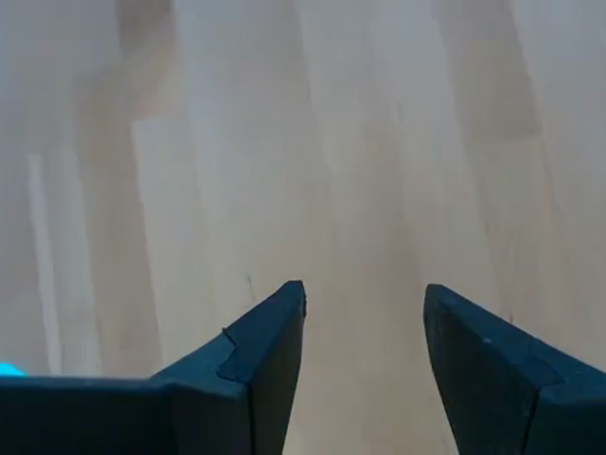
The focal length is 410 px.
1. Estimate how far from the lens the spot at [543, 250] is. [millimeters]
About 251 mm.
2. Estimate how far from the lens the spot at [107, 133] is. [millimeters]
About 328 mm.
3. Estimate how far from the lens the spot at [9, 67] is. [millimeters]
About 355 mm.
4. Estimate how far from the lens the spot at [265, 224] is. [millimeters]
About 292 mm.
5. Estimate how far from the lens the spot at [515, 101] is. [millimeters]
About 264 mm.
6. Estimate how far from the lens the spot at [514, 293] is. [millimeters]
About 252 mm.
